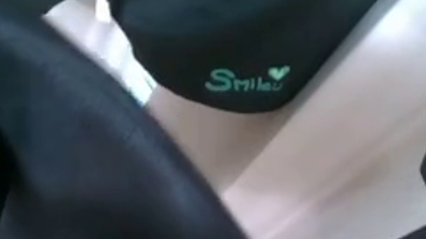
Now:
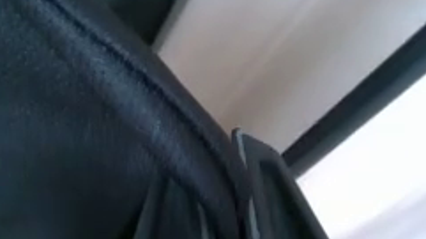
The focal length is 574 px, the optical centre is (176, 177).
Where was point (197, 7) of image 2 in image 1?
out of view
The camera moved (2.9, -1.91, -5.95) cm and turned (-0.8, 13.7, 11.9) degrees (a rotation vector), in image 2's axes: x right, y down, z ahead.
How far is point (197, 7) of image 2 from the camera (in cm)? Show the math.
Same point in image 1: out of view, so can't triangulate
Estimated depth ≈ 61.2 cm
